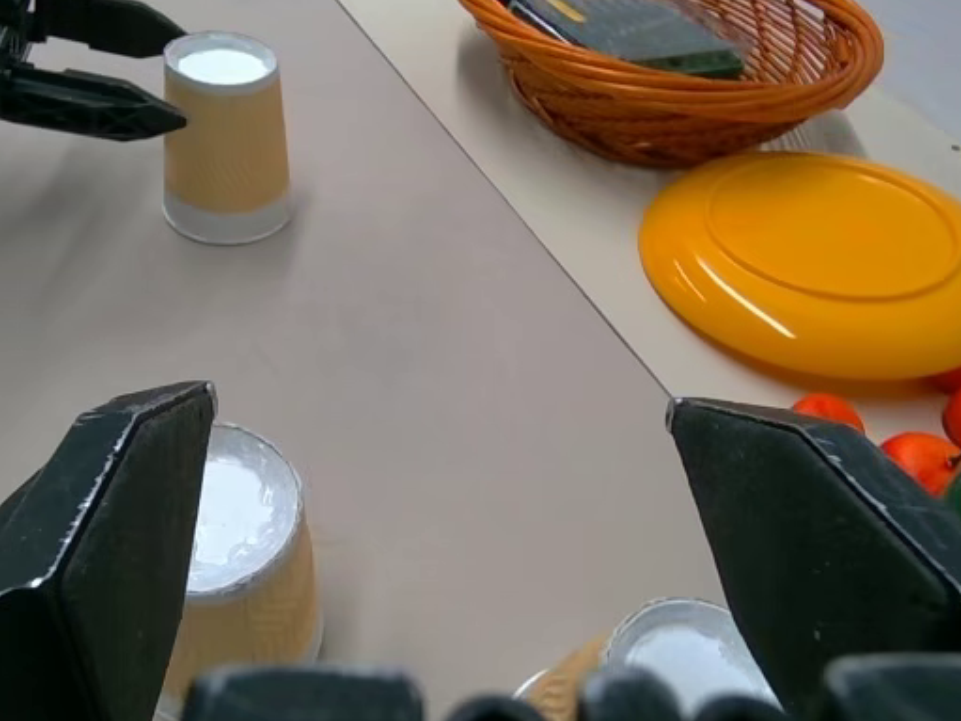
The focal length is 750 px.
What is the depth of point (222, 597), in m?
0.189
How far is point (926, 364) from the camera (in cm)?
35.3
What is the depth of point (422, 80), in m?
0.551
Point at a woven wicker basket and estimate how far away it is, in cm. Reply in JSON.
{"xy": [813, 42], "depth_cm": 52.2}
